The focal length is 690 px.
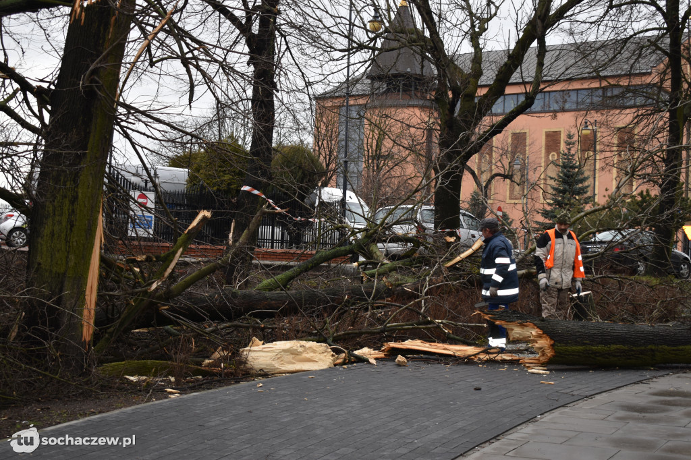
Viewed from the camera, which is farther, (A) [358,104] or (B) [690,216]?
(A) [358,104]

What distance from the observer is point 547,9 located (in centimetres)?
1371

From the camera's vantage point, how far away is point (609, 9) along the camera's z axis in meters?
15.4

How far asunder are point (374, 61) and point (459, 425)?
33.6 feet

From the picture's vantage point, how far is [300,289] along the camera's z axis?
31.1 ft

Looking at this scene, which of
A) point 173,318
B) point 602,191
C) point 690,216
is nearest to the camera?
point 173,318

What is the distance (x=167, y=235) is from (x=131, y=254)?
250 cm

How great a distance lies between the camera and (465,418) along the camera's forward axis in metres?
5.48

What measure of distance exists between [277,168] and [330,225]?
301 cm

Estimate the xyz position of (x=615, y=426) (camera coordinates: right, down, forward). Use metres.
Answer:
(2.05, 1.49, 5.22)

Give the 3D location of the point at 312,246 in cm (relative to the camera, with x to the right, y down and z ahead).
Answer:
(-56, 28, 1161)

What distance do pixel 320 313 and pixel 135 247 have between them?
2.53m

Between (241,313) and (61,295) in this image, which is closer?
(61,295)

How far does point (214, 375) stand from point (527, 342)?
3814mm

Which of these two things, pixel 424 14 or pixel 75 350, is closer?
pixel 75 350

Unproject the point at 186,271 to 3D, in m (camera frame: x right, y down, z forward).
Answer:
(-1.95, 0.51, 8.45)

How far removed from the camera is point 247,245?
879 cm

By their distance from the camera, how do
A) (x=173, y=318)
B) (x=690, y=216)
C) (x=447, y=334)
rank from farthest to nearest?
(x=690, y=216) → (x=447, y=334) → (x=173, y=318)

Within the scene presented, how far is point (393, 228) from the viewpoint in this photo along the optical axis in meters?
11.1

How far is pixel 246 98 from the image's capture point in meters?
8.21

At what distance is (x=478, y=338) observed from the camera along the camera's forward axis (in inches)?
370

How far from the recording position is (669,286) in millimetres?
11711

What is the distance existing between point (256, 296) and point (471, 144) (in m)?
5.19
